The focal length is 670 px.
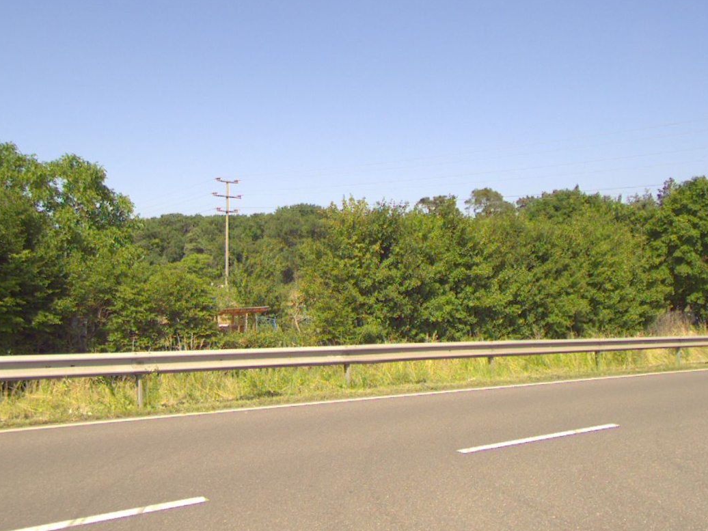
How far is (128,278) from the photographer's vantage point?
772 inches

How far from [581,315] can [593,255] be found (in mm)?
2811

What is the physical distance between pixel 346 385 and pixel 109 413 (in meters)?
4.39

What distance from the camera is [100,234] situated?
2252 cm

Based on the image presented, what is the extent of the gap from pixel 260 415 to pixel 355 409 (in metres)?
1.45

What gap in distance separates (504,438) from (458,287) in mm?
20941

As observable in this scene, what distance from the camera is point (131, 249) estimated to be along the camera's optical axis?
2452 centimetres

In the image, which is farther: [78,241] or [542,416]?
[78,241]

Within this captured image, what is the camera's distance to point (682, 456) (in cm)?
712

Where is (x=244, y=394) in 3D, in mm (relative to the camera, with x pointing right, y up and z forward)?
(-1788, -2013, 10724)

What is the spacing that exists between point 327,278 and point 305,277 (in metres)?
1.14

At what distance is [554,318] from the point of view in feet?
104

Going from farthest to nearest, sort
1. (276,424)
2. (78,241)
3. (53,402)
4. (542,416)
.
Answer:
(78,241), (53,402), (542,416), (276,424)

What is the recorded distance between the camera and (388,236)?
85.4 ft

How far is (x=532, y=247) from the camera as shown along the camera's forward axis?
31983 millimetres

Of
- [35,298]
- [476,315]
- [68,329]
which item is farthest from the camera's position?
[476,315]

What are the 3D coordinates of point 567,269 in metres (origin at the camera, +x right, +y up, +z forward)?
(9.88, -0.25, 33.75)

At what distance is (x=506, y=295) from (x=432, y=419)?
22457 millimetres

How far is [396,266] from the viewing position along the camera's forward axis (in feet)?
83.1

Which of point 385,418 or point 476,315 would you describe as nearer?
point 385,418

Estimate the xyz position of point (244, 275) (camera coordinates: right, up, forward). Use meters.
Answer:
(-6.09, -0.52, 36.79)

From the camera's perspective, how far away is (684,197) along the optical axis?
4317 cm

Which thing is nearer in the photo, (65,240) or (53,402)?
(53,402)
